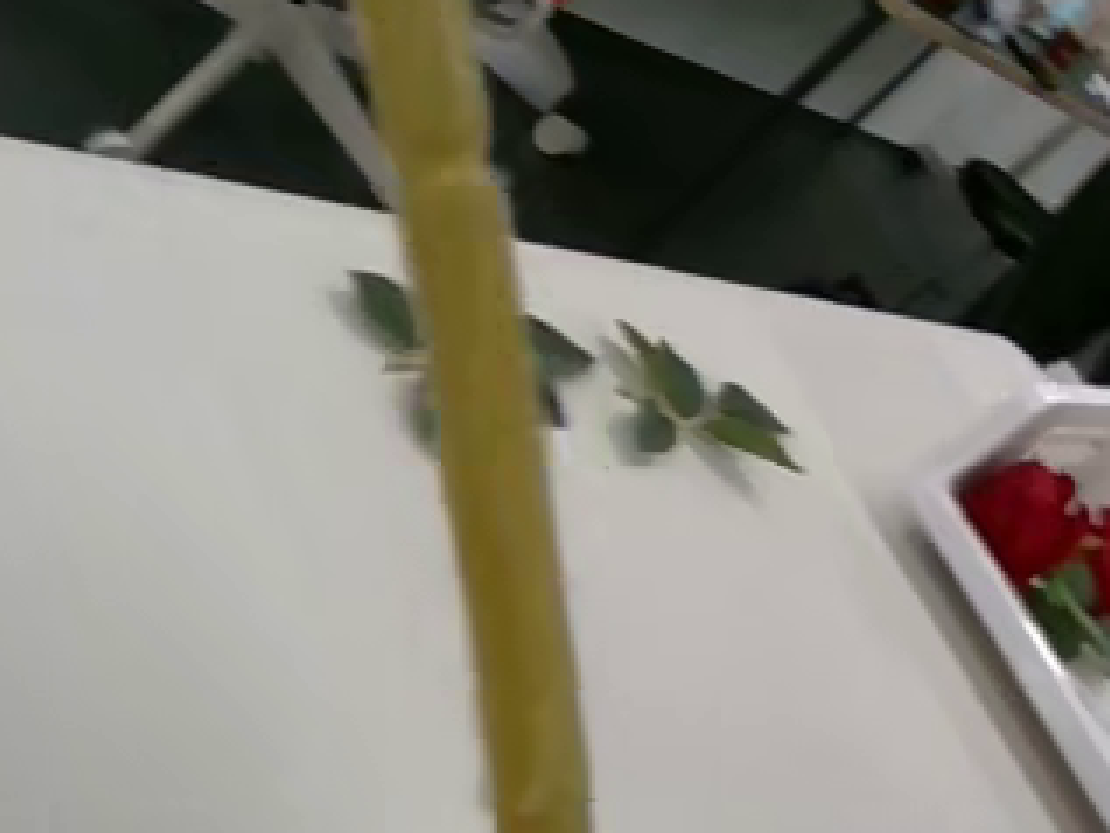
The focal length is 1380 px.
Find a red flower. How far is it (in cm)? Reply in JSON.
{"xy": [1031, 519], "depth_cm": 81.1}
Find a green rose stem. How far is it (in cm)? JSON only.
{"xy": [1094, 638], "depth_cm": 84.1}
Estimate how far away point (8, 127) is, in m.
1.600
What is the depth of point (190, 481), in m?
0.476
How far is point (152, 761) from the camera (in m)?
0.399
